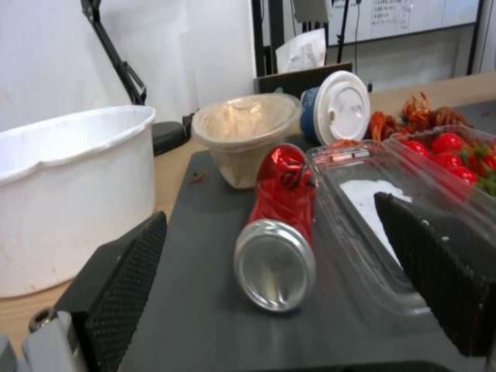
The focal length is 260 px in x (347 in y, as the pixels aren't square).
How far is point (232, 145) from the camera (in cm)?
26.4
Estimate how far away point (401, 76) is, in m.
2.705
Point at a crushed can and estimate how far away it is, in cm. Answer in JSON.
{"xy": [279, 228], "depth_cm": 15.6}
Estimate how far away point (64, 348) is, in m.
0.061
